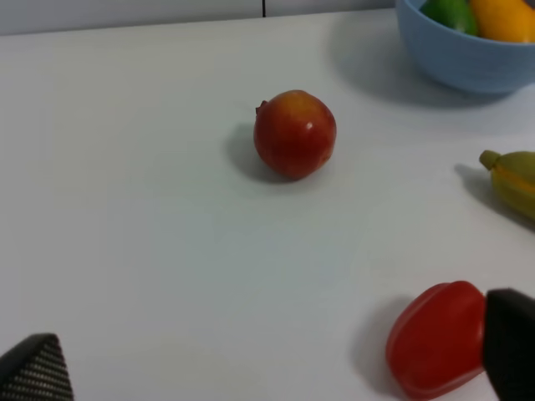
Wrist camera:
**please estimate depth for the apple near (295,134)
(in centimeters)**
Approx. 43cm.

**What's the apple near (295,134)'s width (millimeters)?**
Approx. 74mm.

